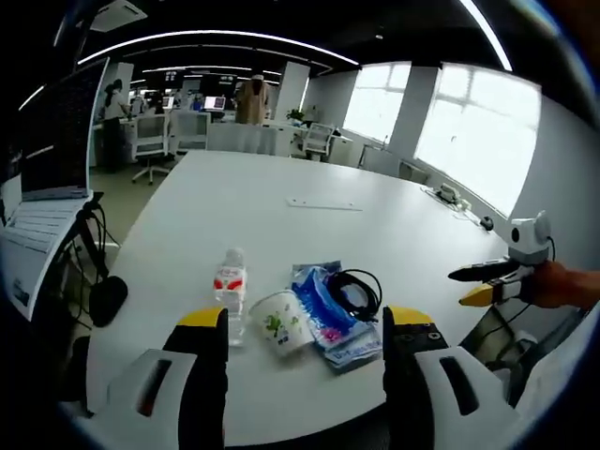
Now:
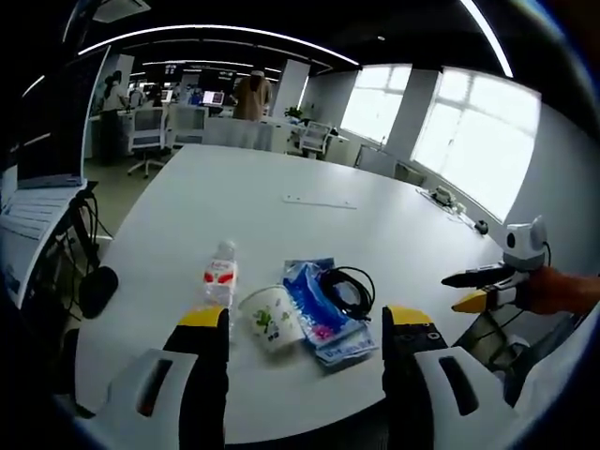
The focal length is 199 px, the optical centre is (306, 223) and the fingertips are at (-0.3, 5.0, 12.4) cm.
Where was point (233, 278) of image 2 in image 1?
[242, 284]
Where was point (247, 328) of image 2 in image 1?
[258, 333]
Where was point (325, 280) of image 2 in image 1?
[333, 283]
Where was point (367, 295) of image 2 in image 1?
[374, 297]
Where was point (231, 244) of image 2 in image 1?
[239, 250]
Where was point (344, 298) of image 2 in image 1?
[352, 301]
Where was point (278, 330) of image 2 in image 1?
[288, 334]
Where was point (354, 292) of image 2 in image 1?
[362, 294]
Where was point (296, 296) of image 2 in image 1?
[304, 300]
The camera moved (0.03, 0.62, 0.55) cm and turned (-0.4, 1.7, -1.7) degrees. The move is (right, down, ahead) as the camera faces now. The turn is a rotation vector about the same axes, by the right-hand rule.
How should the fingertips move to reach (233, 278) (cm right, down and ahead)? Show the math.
In image 1: (242, 284)
Lens distortion: small
Corrected for the turn = (242, 284) rotated by (0.4, -1.7, 1.7) degrees = (234, 281)
Disparity in y = 281 − 278 = 3 px, too small to triangulate
Estimated depth ≈ 25.9 cm
Right of the camera ≈ -10.2 cm
Down from the camera ≈ 7.7 cm
From the fingertips = (right, down, depth) − fingertips = (-10.2, 7.7, 25.9) − (-0.3, 5.0, 12.4) = (-9.9, 2.7, 13.5) cm
Would the fingertips close on that exact spot? no
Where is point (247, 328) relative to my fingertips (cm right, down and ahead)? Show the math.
In image 1: (258, 333)
Lens distortion: too large to triangulate
Estimated depth ≈ 24.9 cm
Right of the camera ≈ -8.4 cm
Down from the camera ≈ 15.2 cm
From the fingertips = (right, down, depth) − fingertips = (-8.4, 15.2, 24.9) − (-0.3, 5.0, 12.4) = (-8.1, 10.2, 12.5) cm
Would the fingertips close on that exact spot? no
